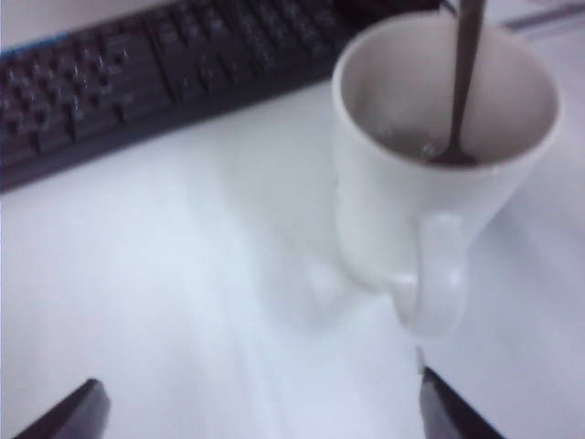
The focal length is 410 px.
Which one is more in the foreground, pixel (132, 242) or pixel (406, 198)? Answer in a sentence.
Pixel (132, 242) and pixel (406, 198) differ in depth, and the closer of them is pixel (406, 198).

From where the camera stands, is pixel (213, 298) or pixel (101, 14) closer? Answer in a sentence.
Looking at pixel (213, 298) and pixel (101, 14), the camera sits closer to pixel (213, 298).

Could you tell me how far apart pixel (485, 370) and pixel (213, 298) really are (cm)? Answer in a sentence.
Taking depth into account, pixel (485, 370) and pixel (213, 298) are 15.4 cm apart.

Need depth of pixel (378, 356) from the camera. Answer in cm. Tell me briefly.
Pixel (378, 356) appears at a camera distance of 22.4 cm.

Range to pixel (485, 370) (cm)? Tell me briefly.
The photo places pixel (485, 370) at a depth of 21.8 cm.

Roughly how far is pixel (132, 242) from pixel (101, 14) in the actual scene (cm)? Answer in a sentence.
Pixel (101, 14) lies at a distance from pixel (132, 242) of about 26.3 cm.

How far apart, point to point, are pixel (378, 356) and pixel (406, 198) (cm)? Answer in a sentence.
The segment joining pixel (378, 356) and pixel (406, 198) has a length of 10.1 cm.

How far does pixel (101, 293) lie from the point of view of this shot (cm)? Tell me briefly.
Pixel (101, 293) is at a depth of 24.9 cm.

